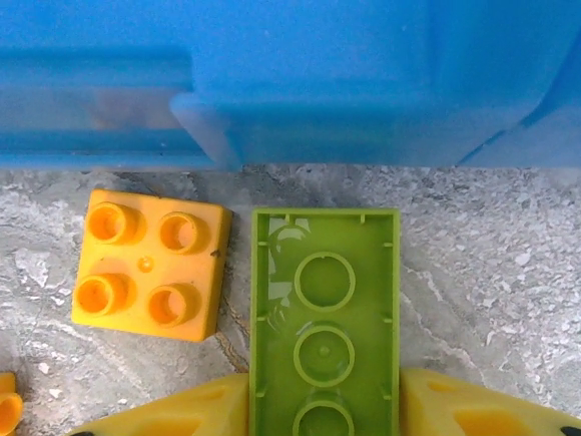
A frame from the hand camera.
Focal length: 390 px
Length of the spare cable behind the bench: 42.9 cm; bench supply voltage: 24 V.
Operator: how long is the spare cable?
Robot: 42.9 cm
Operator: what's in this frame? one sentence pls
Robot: A green toy brick, underside showing, sits between yellow gripper fingers on a mottled grey surface, with an orange four-stud brick beside it, part of another orange piece at the left edge and a blue plastic object across the top.
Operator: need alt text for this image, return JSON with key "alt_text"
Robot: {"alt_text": "Wrist camera view of green and orange toy bricks on a grey surface near a blue plastic object"}
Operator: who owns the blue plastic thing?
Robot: Can't tell from the photo.
Operator: Could you tell me whether the orange two-by-two lego seen at (148, 278) would fit into a gap 50 mm wide?
Robot: yes
